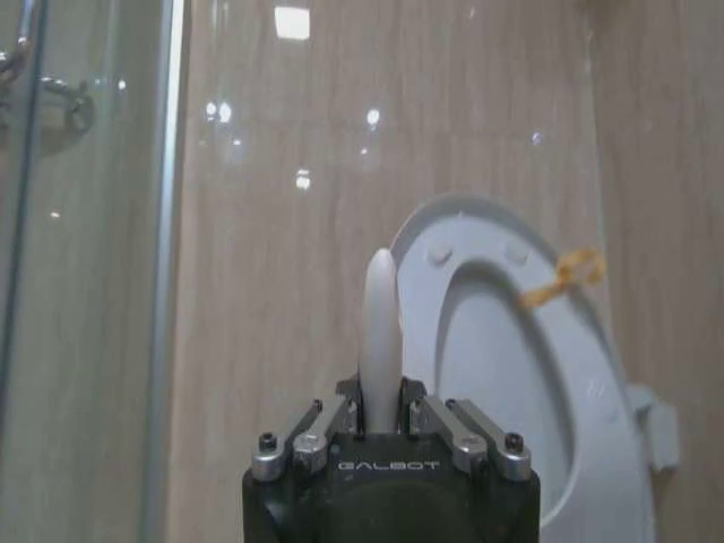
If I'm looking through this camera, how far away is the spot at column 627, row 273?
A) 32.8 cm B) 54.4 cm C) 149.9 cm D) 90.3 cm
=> D
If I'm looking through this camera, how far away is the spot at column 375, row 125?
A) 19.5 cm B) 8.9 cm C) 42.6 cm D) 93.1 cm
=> D
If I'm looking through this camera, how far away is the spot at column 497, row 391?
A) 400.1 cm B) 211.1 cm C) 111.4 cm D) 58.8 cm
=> D
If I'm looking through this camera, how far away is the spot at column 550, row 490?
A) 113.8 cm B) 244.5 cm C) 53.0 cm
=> C
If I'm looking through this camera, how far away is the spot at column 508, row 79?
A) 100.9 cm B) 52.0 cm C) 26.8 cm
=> A
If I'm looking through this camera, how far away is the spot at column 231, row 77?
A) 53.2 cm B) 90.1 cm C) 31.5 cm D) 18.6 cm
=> B
